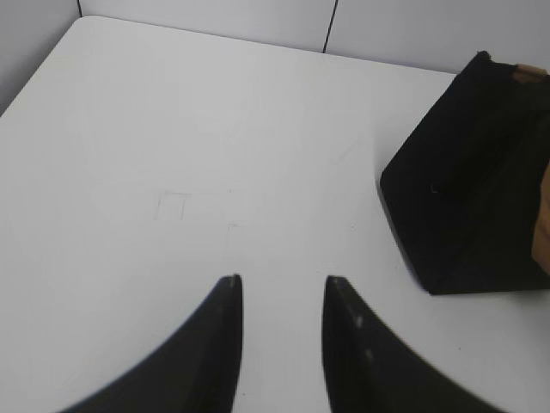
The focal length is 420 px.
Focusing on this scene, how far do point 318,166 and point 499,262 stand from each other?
23.3cm

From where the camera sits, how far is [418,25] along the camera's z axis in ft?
2.10

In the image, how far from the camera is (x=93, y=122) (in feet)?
1.76

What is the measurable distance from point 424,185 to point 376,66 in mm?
366

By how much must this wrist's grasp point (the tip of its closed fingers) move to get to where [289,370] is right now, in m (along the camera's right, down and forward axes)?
(0.007, 0.115, 0.236)

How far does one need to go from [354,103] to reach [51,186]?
0.42 metres

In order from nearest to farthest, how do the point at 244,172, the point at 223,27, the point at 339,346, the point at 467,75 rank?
the point at 339,346 < the point at 467,75 < the point at 244,172 < the point at 223,27

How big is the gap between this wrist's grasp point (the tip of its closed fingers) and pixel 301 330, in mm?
276

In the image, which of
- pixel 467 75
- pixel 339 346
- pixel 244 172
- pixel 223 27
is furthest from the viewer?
pixel 223 27

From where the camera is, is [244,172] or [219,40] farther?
[219,40]

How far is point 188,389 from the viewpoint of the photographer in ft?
0.22

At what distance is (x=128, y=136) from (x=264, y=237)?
0.734 ft

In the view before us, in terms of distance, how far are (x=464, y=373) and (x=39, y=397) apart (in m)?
0.34

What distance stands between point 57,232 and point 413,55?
1.861 ft

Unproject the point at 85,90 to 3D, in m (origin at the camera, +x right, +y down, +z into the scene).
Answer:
(-0.262, -0.142, 0.581)

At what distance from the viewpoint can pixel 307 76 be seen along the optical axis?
67.7cm

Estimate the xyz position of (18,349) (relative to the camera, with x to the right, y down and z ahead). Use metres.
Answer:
(-0.208, 0.125, 0.341)

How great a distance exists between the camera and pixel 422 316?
404 mm

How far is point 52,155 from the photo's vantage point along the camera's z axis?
49.0 centimetres

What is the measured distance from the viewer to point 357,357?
79 millimetres

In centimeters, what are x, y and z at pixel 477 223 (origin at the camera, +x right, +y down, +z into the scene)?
(16.5, 2.4, 35.1)

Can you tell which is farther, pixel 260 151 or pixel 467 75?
pixel 260 151

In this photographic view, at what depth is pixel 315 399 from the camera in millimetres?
342

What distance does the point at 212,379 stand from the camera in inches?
2.88

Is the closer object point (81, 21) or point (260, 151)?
point (260, 151)

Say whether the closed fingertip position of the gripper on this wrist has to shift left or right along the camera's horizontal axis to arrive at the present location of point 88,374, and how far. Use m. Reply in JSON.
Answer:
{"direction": "left", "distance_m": 0.151}

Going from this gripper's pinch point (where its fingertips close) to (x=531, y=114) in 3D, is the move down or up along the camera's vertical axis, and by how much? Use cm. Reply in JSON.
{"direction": "up", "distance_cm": 9.0}
